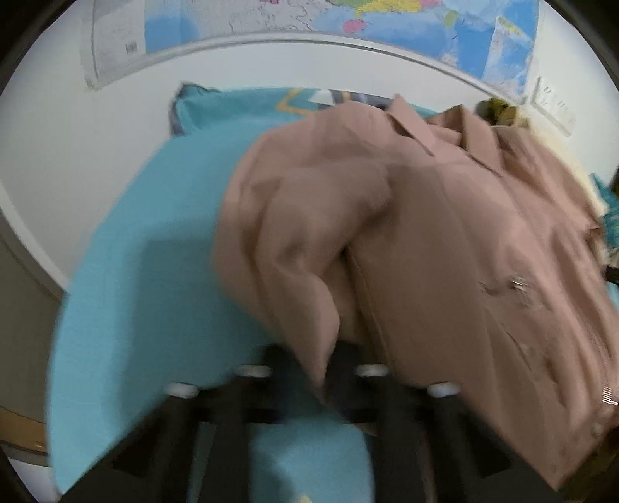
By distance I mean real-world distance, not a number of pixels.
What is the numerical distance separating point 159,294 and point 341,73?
1.318 ft

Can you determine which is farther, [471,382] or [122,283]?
[122,283]

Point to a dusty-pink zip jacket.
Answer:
(444, 240)

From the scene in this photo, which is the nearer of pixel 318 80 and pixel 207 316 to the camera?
pixel 207 316

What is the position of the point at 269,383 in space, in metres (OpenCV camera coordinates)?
(-0.014, 0.039, 0.077)

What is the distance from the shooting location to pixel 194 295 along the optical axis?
142 mm

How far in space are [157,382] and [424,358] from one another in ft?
0.471

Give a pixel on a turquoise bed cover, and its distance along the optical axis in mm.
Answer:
[154,271], 150 mm

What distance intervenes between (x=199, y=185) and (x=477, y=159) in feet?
1.215

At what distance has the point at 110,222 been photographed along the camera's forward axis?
0.563ft

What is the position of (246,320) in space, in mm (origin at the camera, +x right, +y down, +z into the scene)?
(-37, 29, 136)

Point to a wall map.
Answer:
(348, 19)

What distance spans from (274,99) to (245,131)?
0.081 meters

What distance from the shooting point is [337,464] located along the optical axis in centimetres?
9.0

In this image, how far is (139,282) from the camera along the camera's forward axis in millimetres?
143

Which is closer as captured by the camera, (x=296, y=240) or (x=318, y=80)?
(x=296, y=240)

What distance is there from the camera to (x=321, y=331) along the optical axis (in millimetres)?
91

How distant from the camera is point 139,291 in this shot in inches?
5.47

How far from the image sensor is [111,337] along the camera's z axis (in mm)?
116

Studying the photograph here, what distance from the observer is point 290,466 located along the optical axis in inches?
3.49
